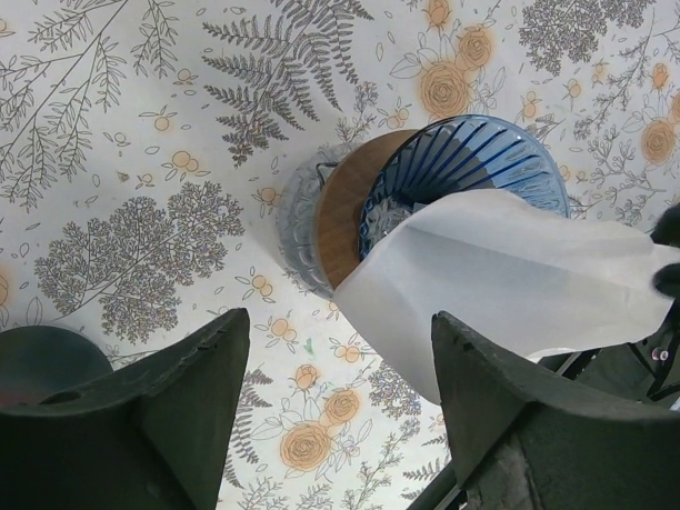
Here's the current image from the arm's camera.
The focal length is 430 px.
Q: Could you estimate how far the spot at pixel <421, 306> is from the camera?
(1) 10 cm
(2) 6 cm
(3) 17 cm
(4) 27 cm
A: 3
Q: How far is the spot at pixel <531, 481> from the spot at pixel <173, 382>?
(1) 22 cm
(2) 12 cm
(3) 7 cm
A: 3
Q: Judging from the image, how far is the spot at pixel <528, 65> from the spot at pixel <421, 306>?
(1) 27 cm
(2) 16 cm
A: 1
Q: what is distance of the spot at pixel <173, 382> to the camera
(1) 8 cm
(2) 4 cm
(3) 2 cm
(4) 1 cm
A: 1
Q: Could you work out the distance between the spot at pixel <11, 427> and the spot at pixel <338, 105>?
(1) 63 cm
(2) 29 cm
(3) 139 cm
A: 2
